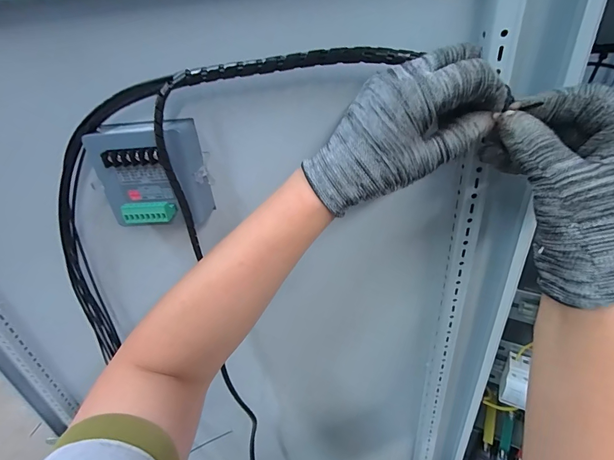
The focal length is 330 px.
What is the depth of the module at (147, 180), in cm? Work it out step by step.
Opposite edges: (89, 161), (204, 162)
True span: about 10.5 cm
Apparent span = sqrt((204 - 89)^2 + (162 - 161)^2) = 115 px
Distance = focal length * true span / apparent span = 330 * 10.5 / 115 = 30.1 cm
